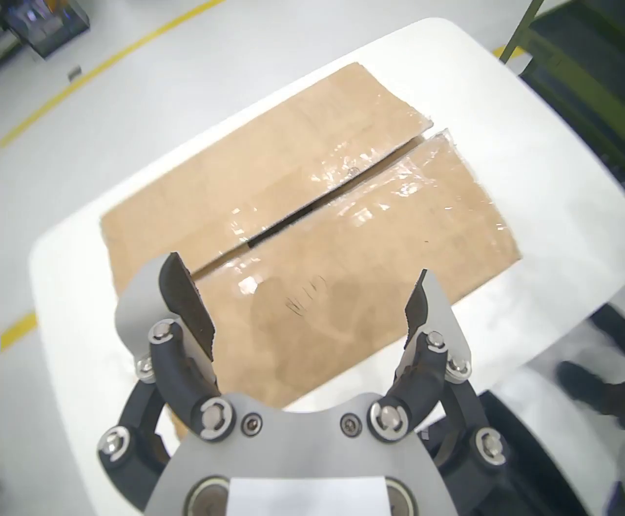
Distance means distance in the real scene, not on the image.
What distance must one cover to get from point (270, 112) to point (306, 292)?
183 millimetres

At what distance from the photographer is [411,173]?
0.19 m

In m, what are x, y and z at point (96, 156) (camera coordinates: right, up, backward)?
(-1.187, 0.596, -1.259)

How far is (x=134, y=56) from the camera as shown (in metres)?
1.42

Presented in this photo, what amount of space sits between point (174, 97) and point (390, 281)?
5.488 feet

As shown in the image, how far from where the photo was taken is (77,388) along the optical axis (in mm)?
359

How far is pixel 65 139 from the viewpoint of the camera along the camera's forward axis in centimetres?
132.3

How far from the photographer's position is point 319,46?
124.3 cm

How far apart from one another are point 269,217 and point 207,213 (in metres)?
0.06

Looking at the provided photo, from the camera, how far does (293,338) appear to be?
0.18 meters

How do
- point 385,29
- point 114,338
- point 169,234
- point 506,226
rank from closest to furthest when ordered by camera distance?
point 506,226 → point 169,234 → point 114,338 → point 385,29

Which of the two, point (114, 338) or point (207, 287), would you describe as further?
point (114, 338)

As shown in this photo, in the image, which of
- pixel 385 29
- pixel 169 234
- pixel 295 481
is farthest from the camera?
pixel 385 29

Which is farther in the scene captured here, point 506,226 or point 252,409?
point 506,226

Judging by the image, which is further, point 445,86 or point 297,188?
point 445,86

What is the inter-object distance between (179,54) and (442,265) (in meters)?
1.96

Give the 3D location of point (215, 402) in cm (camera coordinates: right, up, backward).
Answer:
(-2.4, -3.8, -6.1)

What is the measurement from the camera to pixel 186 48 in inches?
53.96

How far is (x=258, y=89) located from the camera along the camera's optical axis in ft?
4.01

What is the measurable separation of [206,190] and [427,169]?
0.20m

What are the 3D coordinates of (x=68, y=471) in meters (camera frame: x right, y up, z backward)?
(-0.395, -0.355, -0.334)

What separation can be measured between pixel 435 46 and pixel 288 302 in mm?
577

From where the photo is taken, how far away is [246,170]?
214 mm
